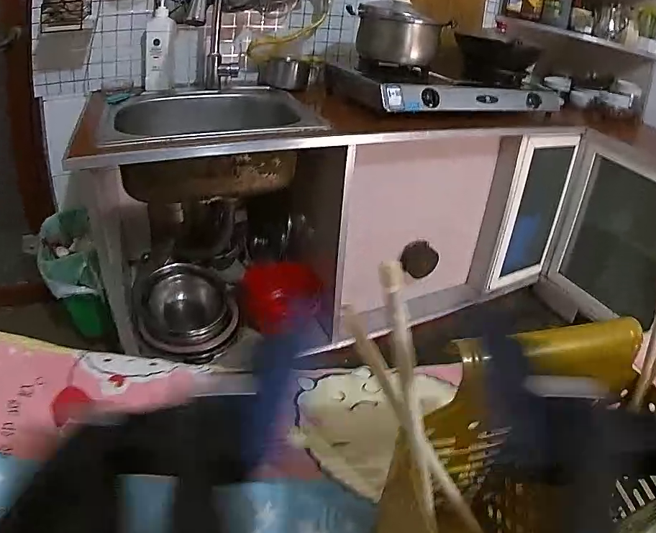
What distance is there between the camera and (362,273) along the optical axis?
1.270m

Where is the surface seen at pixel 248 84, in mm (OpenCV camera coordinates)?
(-253, -539, 1255)

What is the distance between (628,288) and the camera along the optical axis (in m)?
1.270

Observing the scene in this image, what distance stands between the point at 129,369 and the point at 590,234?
59.85 inches

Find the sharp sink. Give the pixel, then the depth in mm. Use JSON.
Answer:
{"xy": [208, 114], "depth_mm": 1008}

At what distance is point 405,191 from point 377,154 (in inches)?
6.16

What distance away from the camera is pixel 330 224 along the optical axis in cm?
111.6

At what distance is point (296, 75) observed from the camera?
1240mm

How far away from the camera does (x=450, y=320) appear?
57.79 inches

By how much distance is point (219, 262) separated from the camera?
1343mm

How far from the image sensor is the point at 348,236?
116.6 cm

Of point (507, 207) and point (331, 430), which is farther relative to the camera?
point (507, 207)

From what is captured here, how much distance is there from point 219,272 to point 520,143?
99.5 cm

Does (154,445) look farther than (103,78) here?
No

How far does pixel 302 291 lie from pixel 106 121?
698 millimetres

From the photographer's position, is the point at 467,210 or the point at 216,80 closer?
the point at 216,80

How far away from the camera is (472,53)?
1.250 meters

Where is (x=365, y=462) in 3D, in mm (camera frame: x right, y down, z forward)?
(22, 138, 290)
